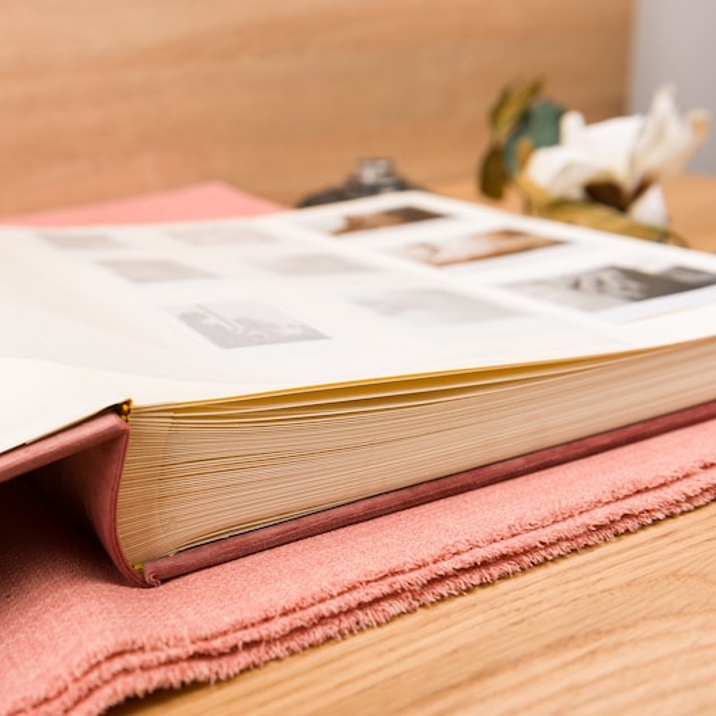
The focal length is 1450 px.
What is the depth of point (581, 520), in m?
0.541
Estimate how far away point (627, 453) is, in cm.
57.7
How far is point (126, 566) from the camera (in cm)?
50.9
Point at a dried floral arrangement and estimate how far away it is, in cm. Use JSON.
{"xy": [590, 159], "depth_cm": 81.5}
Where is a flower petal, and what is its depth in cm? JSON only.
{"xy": [667, 138], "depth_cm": 79.5}
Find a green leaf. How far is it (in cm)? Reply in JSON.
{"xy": [601, 220], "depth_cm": 80.5}
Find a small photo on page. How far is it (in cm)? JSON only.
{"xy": [617, 285], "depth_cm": 63.7}
